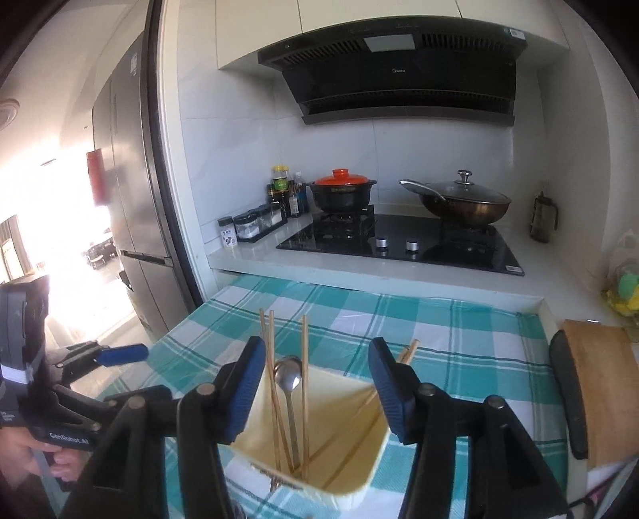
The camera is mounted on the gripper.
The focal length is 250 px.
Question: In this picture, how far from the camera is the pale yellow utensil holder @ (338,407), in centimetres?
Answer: 25.0cm.

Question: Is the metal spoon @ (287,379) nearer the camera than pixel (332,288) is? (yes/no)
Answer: Yes.

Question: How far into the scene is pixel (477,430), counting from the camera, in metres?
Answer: 0.061m.

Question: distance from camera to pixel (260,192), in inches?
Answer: 40.9in.

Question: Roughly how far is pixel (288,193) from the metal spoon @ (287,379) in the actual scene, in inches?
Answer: 38.1in.

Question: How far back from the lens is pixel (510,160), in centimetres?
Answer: 68.1cm.

